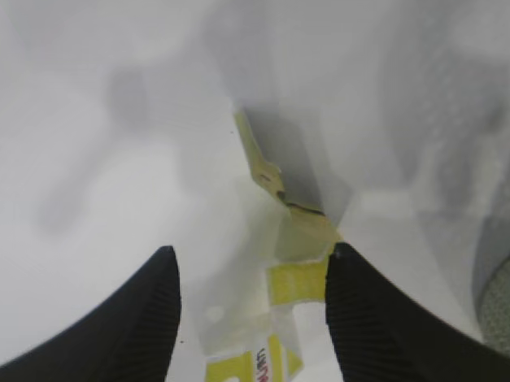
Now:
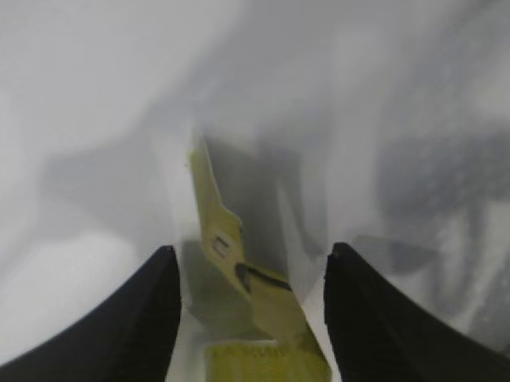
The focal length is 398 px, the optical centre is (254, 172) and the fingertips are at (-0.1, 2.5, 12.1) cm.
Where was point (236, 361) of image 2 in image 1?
[289, 272]
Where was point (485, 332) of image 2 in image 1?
[495, 236]
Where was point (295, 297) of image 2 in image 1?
[329, 221]
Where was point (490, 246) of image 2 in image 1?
[490, 162]
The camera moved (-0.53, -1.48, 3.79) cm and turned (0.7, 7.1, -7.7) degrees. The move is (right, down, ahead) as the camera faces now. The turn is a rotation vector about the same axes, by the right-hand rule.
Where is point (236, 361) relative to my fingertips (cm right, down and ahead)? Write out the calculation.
Match in image 1: (289, 272)
Lens distortion: small
With the camera's turn undone = (289, 272) rotated by (-0.7, -7.1, 7.7) degrees = (226, 278)
Disparity in y = 278 − 361 = -83 px
Pixels from centre = 278 − 172 = 106 px
Depth = (focal length × move down − pixels from centre × move ahead) / disparity = (398 × (-1.48) − 106 × 3.79) / (-83) = (-589.04 − 401.74) / (-83) = -990.78 / (-83) = 11.9 cm
Right of the camera = (x − centre x) × depth / focal length = (236 − 254) × 11.9 / 398 = -0.5 cm
Down from the camera = (y − centre y) × depth / focal length = (361 − 172) × 11.9 / 398 = 5.7 cm
Offset = (right, down, depth) − fingertips = (-0.5, 5.7, 11.9) − (-0.1, 2.5, 12.1) = (-0.4, 3.2, -0.2) cm
Between the fingers? no
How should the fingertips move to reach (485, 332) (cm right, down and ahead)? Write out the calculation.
Match in image 1: (495, 236)
Lens distortion: small
With the camera's turn undone = (495, 236) rotated by (-0.7, -7.1, 7.7) degrees = (422, 264)
Disparity in y = 264 − 332 = -68 px
Pixels from centre = 264 − 172 = 92 px
Depth = (focal length × move down − pixels from centre × move ahead) / disparity = (398 × (-1.48) − 92 × 3.79) / (-68) = (-589.04 − 348.68) / (-68) = -937.72 / (-68) = 13.8 cm
Right of the camera = (x − centre x) × depth / focal length = (485 − 254) × 13.8 / 398 = 8.0 cm
Down from the camera = (y − centre y) × depth / focal length = (332 − 172) × 13.8 / 398 = 5.5 cm
Offset = (right, down, depth) − fingertips = (8.0, 5.5, 13.8) − (-0.1, 2.5, 12.1) = (8.1, 3.0, 1.7) cm
Between the fingers? no
